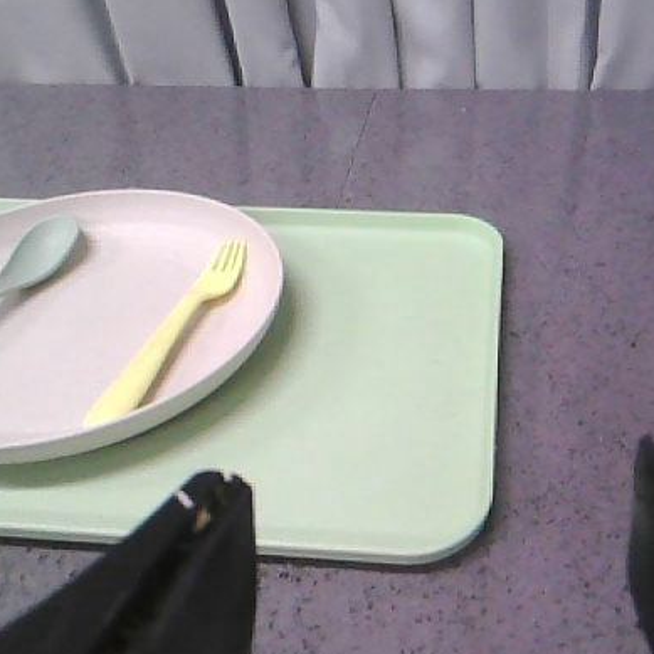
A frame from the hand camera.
Closer to the TCP: the fork at (217, 281) or the tray at (355, 421)?
=> the tray
Robot self-check: advance 10 centimetres in gripper direction; still short of the plate at (34, 358)? Answer yes or no.
=> yes
The gripper needs to line up with the plate at (34, 358); what side-to-side move does that take?
=> left by 20.9 centimetres
